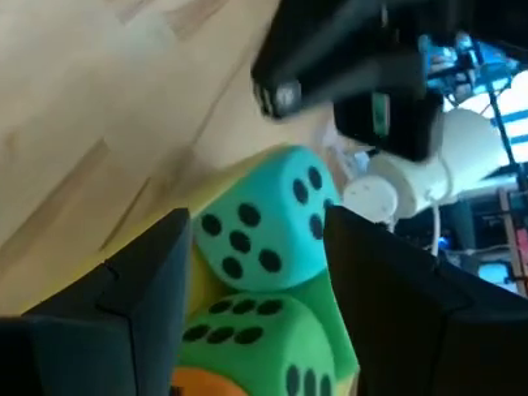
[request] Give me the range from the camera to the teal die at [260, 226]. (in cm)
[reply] 27.0 cm.
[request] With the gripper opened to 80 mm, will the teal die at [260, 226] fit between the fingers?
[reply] Nope.
